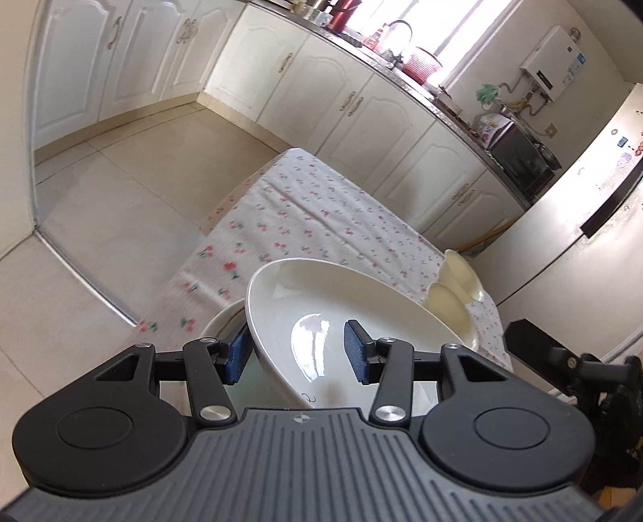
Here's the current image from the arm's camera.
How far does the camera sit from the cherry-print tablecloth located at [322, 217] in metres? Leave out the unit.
0.36
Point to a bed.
not in this picture
